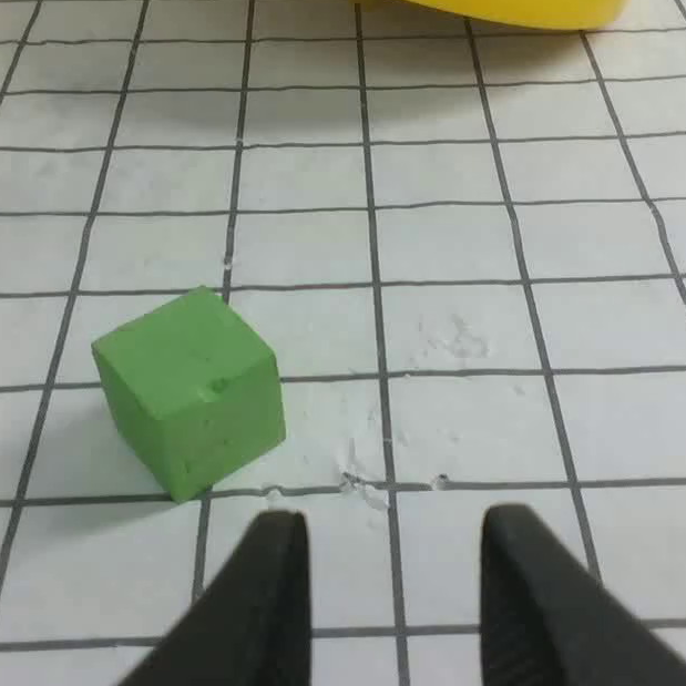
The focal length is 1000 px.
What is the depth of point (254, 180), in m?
0.359
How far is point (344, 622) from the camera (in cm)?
23.3
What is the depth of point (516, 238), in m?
0.333
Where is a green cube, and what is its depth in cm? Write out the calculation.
Pixel: (190, 375)
Opposite edges: (147, 313), (242, 466)
Span in pixels = sqrt((242 - 147)^2 + (466 - 313)^2) = 180 px
Real span: about 4.6 cm
Distance from the camera = focal length * real span / span in pixels = 1000 * 4.6 / 180 = 25.6 cm
